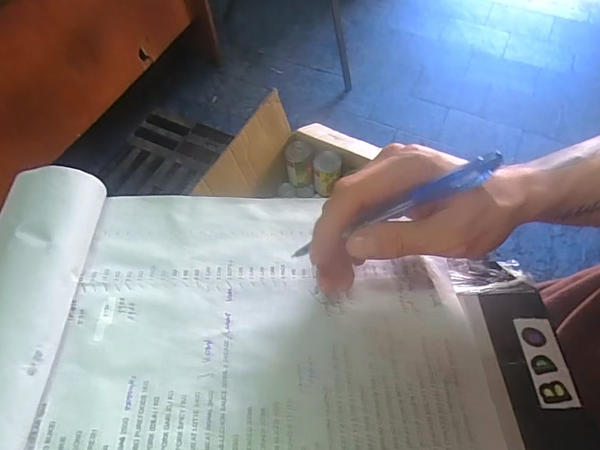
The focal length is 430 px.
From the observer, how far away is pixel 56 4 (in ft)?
3.977

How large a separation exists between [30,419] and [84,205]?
0.135 meters

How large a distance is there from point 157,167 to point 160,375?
1434mm

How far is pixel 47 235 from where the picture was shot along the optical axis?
0.280 m

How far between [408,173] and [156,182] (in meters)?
1.422

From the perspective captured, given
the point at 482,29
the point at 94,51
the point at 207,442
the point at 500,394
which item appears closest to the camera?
the point at 207,442

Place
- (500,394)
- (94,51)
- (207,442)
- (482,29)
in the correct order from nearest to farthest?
(207,442) < (500,394) < (94,51) < (482,29)

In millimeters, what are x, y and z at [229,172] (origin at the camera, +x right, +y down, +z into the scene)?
(-161, -121, 1003)

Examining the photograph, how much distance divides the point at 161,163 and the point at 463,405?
4.947 ft

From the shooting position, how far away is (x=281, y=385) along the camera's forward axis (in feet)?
0.857

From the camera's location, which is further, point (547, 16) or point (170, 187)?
point (547, 16)

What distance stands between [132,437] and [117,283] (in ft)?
0.317

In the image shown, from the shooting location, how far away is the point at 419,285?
0.305 metres

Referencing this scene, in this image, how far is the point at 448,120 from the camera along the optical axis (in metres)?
1.890

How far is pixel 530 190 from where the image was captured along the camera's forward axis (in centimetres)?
27.2

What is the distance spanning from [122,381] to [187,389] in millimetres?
37

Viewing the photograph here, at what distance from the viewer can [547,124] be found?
6.108ft

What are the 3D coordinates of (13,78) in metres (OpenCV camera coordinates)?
(-0.809, -0.416, 1.242)

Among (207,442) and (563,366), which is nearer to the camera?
(207,442)

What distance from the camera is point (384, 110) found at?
1.896m

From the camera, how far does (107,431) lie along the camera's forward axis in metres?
0.239

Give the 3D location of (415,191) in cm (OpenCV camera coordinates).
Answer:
(6.6, -1.9, 24.4)

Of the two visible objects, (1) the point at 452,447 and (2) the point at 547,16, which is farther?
(2) the point at 547,16
